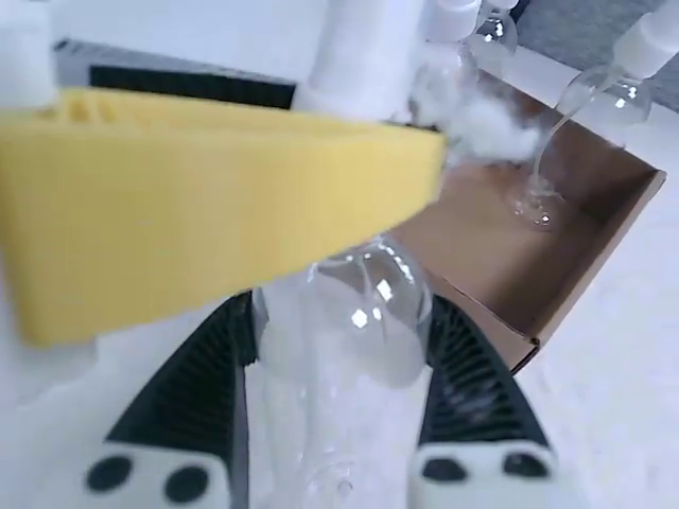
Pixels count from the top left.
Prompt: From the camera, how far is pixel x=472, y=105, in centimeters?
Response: 9.3 centimeters.

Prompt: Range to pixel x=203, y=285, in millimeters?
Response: 65 millimeters.

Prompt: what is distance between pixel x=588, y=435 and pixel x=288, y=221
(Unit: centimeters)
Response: 23.9 centimeters.

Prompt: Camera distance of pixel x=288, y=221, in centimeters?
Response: 7.1 centimeters.

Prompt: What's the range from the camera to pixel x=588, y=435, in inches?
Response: 9.6 inches.

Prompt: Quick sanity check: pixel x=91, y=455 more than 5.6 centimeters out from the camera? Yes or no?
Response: Yes.

